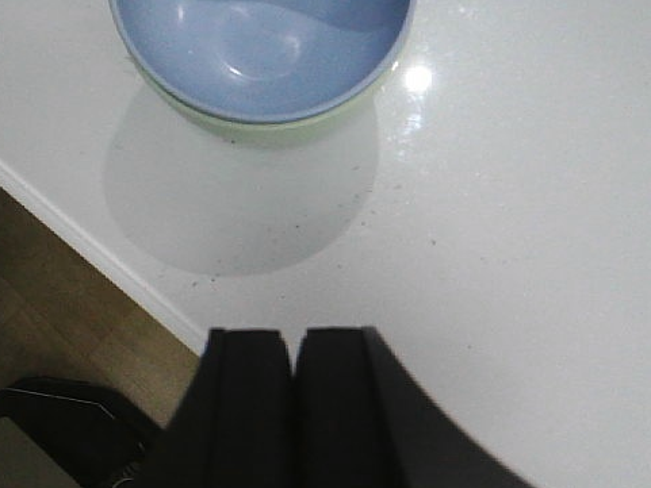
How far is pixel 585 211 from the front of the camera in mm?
335

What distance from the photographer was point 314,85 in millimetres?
330

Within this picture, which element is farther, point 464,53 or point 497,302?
point 464,53

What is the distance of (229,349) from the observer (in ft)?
0.342

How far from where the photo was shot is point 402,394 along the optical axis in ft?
0.313

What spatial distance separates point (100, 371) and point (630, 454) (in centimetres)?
85.3

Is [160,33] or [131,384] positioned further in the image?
[131,384]

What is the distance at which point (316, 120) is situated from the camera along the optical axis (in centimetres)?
28.2

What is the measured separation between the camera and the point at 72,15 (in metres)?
0.364

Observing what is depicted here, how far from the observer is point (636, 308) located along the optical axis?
320 mm

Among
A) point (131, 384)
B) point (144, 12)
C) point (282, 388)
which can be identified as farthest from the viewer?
point (131, 384)

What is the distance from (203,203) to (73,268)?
802 mm

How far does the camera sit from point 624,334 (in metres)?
0.316

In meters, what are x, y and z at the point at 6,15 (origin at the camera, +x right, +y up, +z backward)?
(-0.181, 0.130, -0.362)

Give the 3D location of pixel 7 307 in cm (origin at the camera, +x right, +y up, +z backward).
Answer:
(-49.9, -10.0, -103.1)

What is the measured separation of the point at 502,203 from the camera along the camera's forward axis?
0.335m

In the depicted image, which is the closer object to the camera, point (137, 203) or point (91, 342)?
point (137, 203)

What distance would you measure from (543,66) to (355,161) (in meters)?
0.115

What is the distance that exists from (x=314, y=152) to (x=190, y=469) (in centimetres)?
27.2

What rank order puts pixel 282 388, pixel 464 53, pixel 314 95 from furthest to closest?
pixel 464 53 > pixel 314 95 > pixel 282 388

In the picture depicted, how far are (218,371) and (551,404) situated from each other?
24.2cm

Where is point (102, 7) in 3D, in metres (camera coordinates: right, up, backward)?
(-0.127, 0.135, -0.366)

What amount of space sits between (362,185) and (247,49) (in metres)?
0.100
